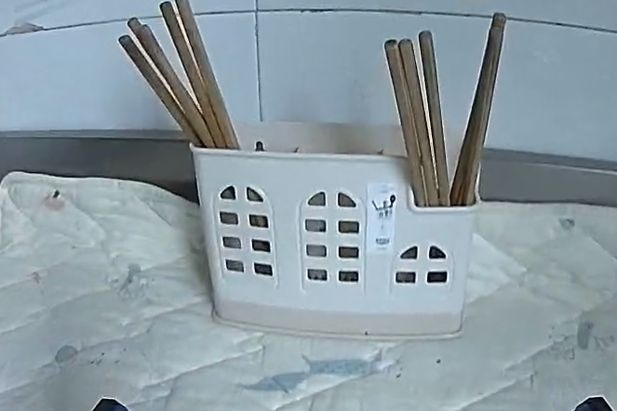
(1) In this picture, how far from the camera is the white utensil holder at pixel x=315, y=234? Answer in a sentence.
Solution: From the viewpoint of this photo, the white utensil holder at pixel x=315, y=234 is 38.6 cm away.
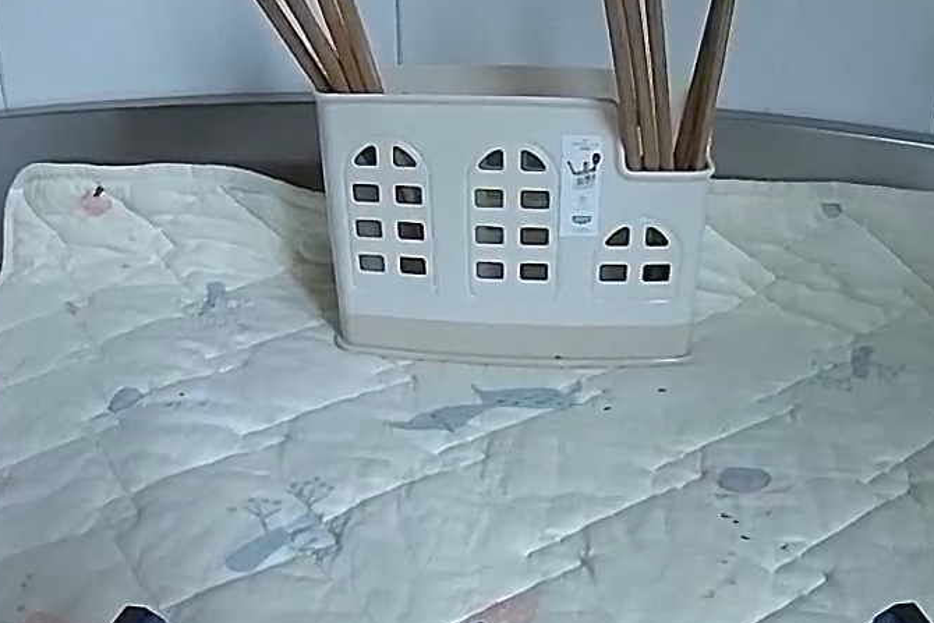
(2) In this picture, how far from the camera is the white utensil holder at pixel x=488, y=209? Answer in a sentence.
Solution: From the viewpoint of this photo, the white utensil holder at pixel x=488, y=209 is 41.1 cm away.
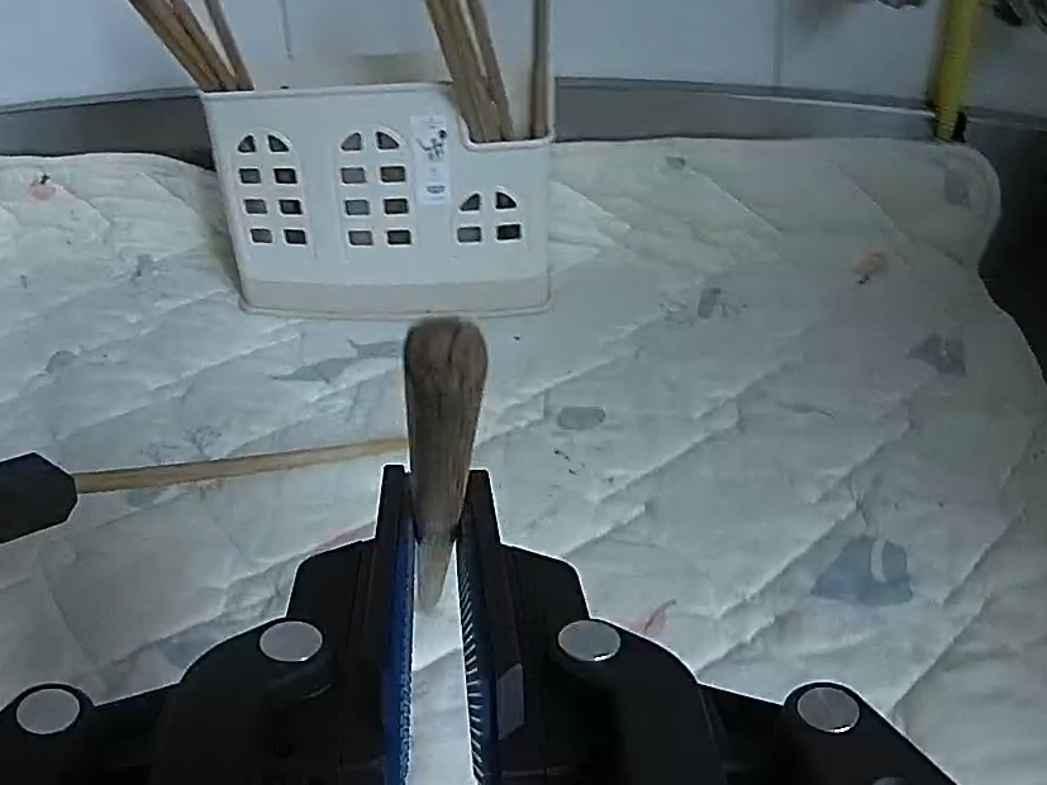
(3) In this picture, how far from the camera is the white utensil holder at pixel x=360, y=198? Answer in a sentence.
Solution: From the viewpoint of this photo, the white utensil holder at pixel x=360, y=198 is 43.0 cm away.
